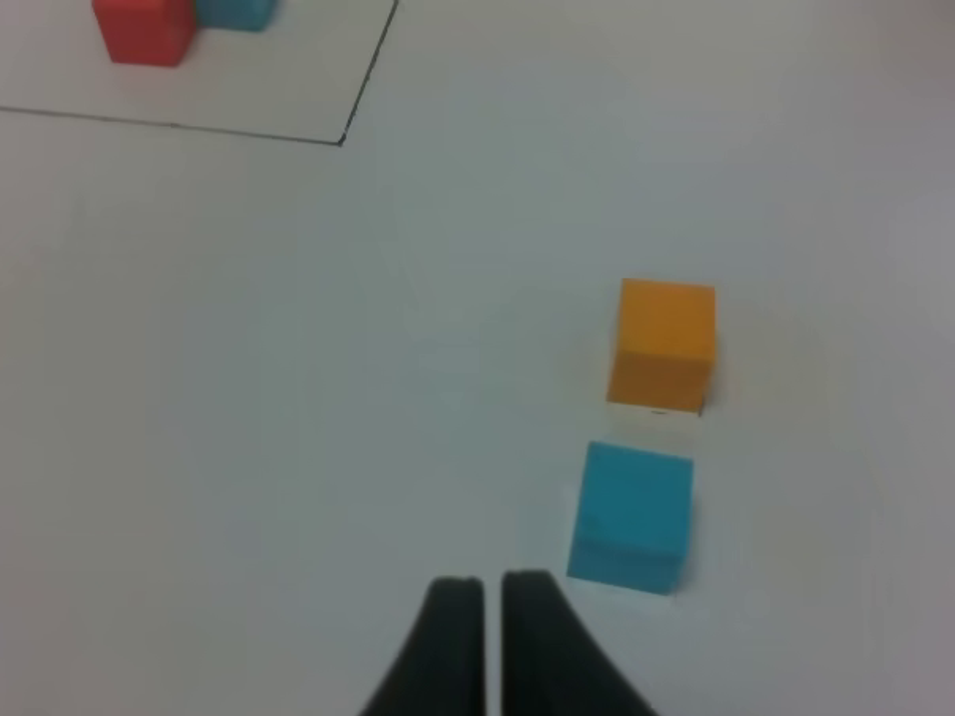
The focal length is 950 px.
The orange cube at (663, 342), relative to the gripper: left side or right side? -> right
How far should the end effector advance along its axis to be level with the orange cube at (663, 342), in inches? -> 11 inches
